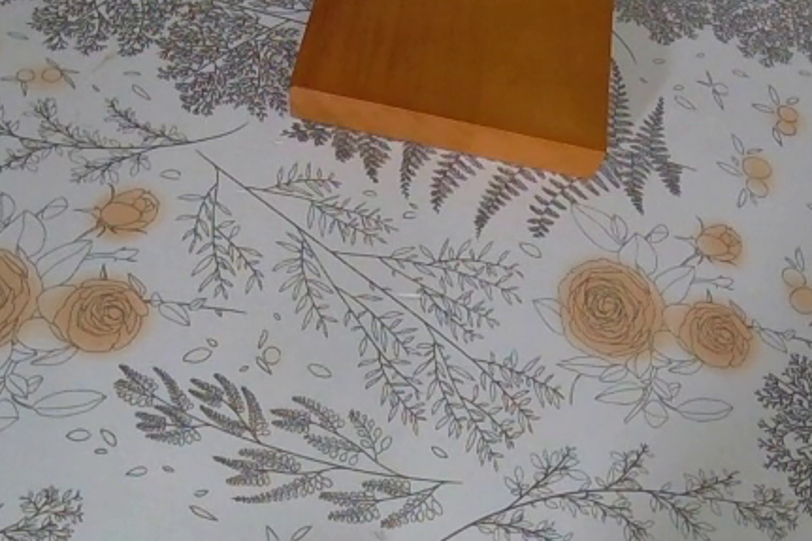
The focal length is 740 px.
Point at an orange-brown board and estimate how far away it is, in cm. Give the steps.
Location: (443, 44)
Edges: (314, 6), (611, 21)
Size in pixels = √((611 - 314)² + (21 - 6)²) = 297 px
True size ≈ 12.2 cm
Depth = focal length · true size / size in pixels = 740 · 12.2 / 297 = 30.4 cm
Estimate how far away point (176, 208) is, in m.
0.26
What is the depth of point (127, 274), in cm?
24.7
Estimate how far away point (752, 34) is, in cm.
33.9
